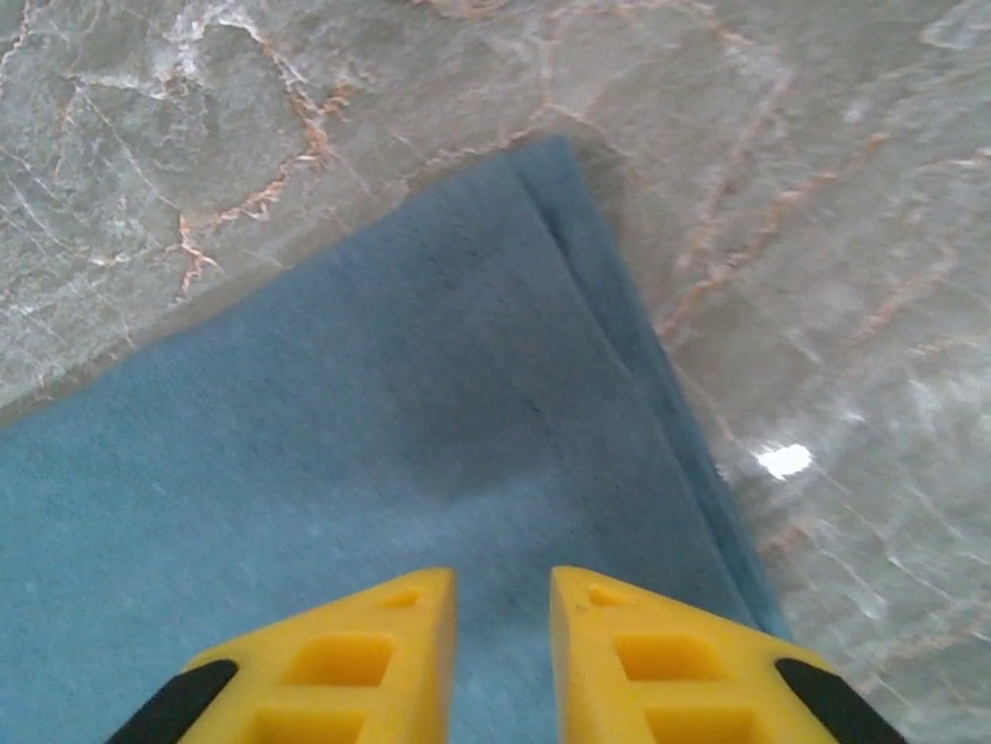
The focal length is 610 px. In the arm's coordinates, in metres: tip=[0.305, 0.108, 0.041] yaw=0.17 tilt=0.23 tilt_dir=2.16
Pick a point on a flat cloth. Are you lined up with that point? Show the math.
Flat cloth: pixel (312, 513)
Spot straight below the gripper: (516, 513)
Error right in the picture ≈ -0.042 m
Error up in the picture ≈ -0.001 m
Picture right, in the arm's axes = (cos(yaw), sin(yaw)) = (cos(0.17), sin(0.17)) = (0.986, 0.169)
Picture up, in the arm's axes = (-sin(yaw), cos(yaw)) = (-0.169, 0.986)
Move = error right × picture right + error up × picture up = -0.042 × (0.986, 0.169) + (-0.001) × (-0.169, 0.986) = (-0.041, -0.008) m
Goal = tip + move = (0.305, 0.108) + (-0.041, -0.008) = (0.264, 0.100) m
Distance to move = √((-0.041)² + (-0.008)²) = 0.042 m
Lined up (within 0.02 m)? 0.042 ≥ 0.02, so no
